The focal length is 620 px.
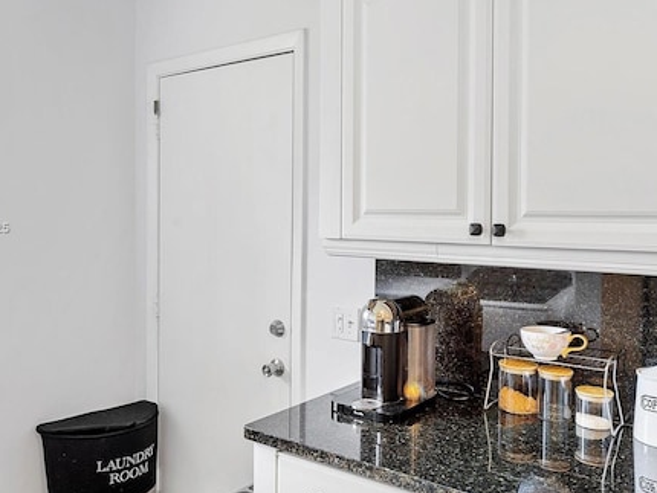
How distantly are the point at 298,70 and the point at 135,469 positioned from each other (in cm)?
171

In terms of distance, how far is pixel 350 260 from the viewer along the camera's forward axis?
7.19ft

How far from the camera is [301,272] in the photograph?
231 centimetres

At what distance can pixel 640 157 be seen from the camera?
1356mm

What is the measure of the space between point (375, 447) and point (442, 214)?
0.61 meters

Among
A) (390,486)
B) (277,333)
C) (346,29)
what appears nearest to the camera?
(390,486)

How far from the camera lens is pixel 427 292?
6.63 feet

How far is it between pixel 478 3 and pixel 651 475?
1.14m

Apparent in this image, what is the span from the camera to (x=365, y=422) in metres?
1.68

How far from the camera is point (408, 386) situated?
1791 millimetres

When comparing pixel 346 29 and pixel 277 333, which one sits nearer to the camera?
pixel 346 29

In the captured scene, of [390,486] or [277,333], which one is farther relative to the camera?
[277,333]

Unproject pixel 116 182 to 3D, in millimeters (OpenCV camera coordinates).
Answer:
(-963, -292, 2792)

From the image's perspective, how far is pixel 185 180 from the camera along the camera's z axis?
2.67 metres

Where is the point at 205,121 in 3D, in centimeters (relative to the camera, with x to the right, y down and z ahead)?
(-52, -52, 258)

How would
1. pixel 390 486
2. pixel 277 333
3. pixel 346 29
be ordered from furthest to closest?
pixel 277 333
pixel 346 29
pixel 390 486

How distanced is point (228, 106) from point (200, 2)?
1.61ft

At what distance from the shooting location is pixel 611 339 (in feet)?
5.56

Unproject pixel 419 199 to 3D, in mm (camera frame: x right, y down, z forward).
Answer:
(240, -126, 1664)

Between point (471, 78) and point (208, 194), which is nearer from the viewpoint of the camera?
point (471, 78)

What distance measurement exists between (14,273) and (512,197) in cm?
192

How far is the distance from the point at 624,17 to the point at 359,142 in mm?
712

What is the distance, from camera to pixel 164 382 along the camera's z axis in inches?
110
